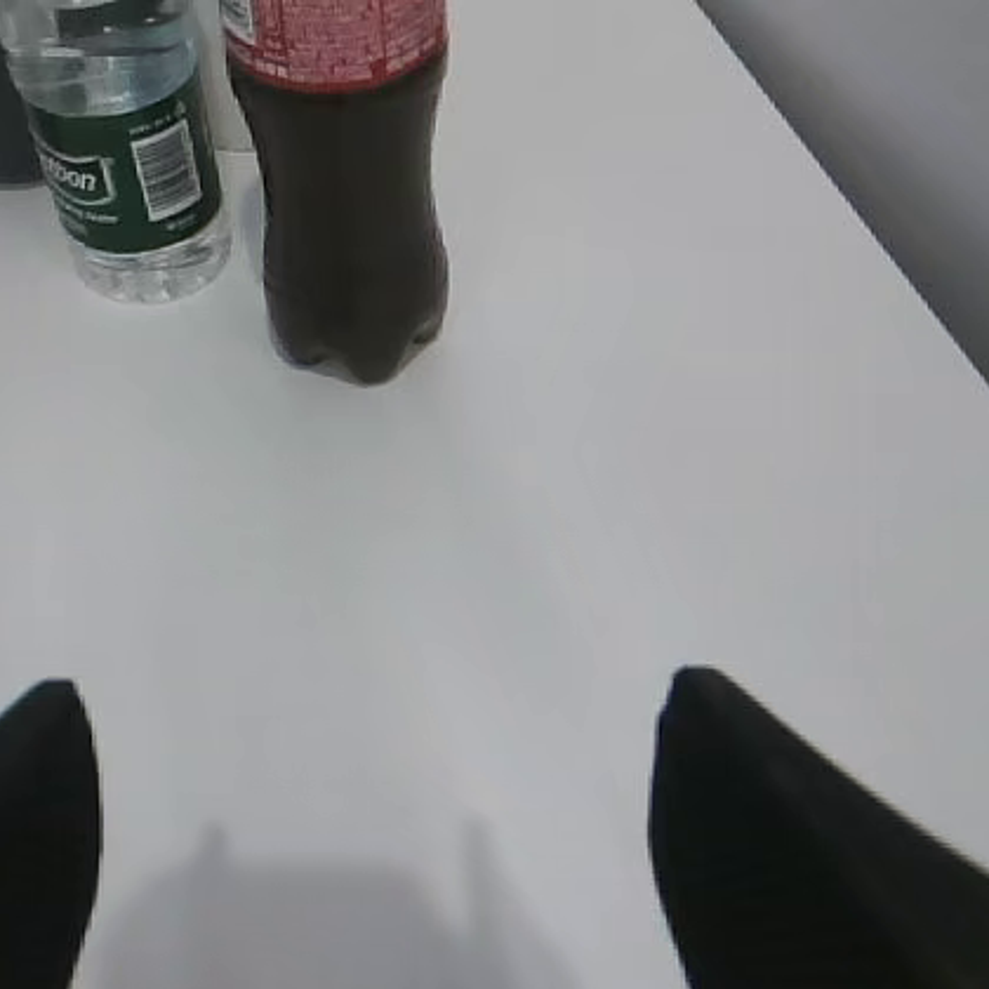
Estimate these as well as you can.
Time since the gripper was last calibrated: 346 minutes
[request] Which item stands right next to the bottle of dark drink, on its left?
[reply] the bottle with the green label
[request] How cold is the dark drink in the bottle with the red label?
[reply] The photo can't show the drink's temperature, so I can't tell.
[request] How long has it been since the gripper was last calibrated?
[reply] 346 minutes
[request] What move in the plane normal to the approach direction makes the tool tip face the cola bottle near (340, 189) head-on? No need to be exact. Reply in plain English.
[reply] It needs 7 millimeters left and 25 millimeters up.
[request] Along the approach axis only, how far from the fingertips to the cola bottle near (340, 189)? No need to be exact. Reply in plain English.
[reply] The cola bottle near (340, 189): 226 millimeters.
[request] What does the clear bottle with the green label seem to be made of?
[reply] It seems to be made of clear plastic.
